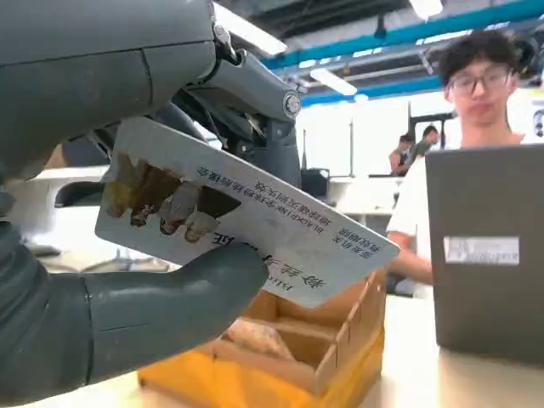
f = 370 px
Checking: how far is the point at (x=83, y=233) from my camera right now? Measure in centimetres. Digits only.
Answer:
111.2
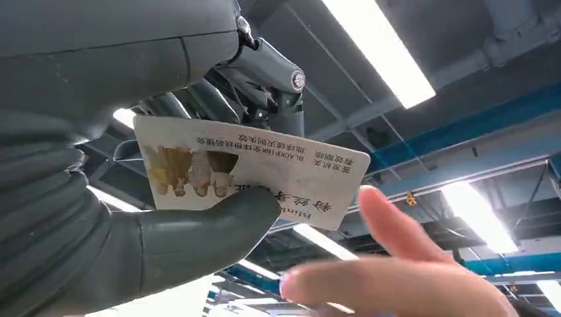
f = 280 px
Checking: how far is the point at (x=376, y=152) from my camera right now? Measure in centimetres. Digits only.
Answer:
324.6
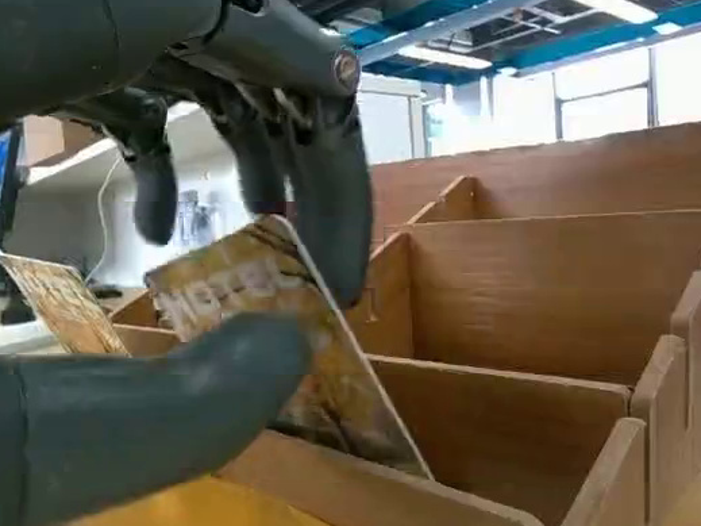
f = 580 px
Checking: how far is the point at (x=501, y=196) from my camera right now? Measure in centimetres. Digits only.
Answer:
23.3
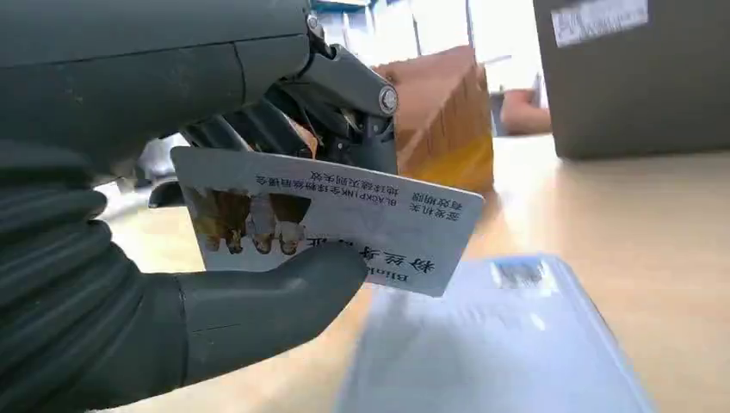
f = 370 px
Checking: how far is the point at (x=418, y=172) from my camera right now? Measure in centimetres. Digits only.
Answer:
24.7
